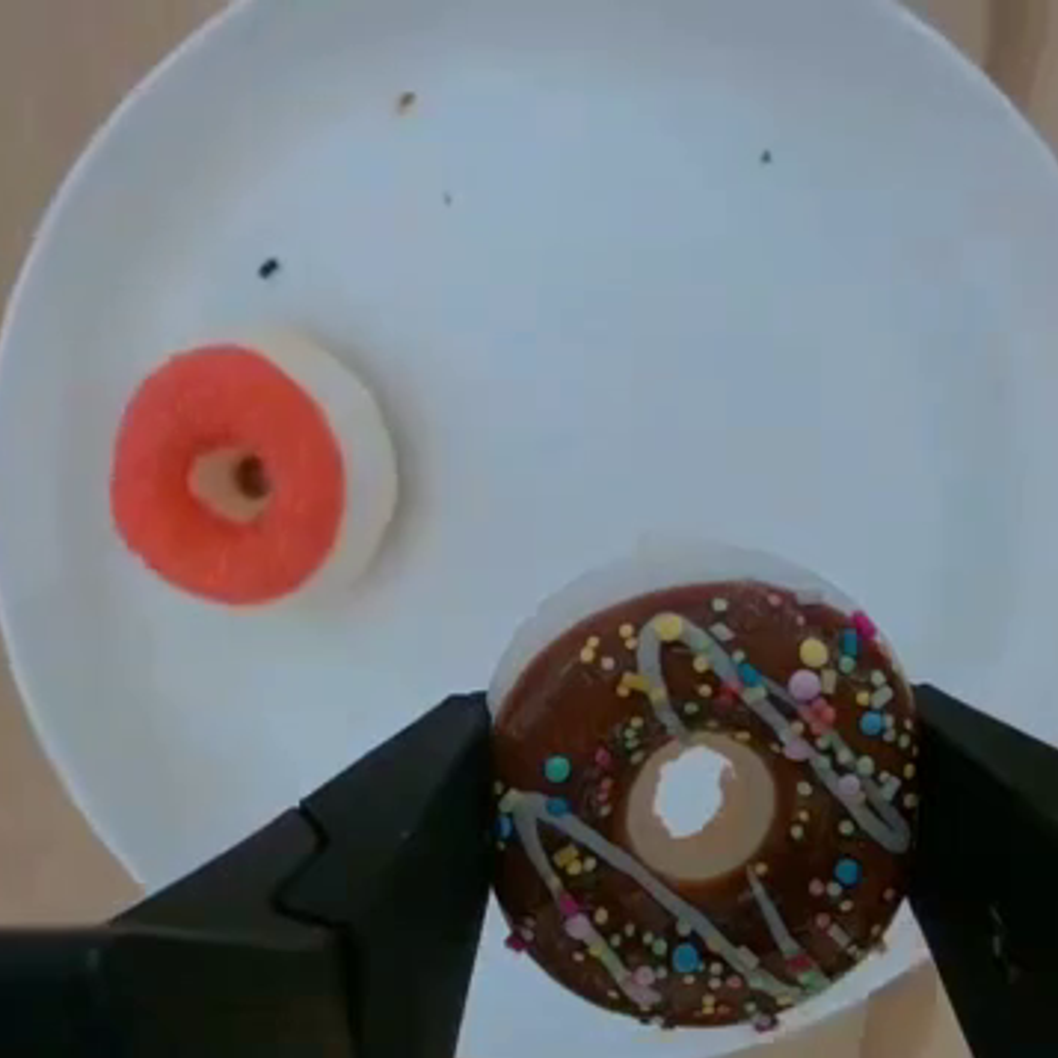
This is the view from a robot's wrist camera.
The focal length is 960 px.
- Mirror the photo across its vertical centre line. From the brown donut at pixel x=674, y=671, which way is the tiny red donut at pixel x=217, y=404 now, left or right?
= right
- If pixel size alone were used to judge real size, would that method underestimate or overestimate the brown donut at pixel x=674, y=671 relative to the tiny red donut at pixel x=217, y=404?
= overestimate
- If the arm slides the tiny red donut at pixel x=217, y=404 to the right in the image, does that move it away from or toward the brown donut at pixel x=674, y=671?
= toward
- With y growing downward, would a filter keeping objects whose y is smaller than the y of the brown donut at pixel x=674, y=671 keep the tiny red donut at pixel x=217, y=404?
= yes
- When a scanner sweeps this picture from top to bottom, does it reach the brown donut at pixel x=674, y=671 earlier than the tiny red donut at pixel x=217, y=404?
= no
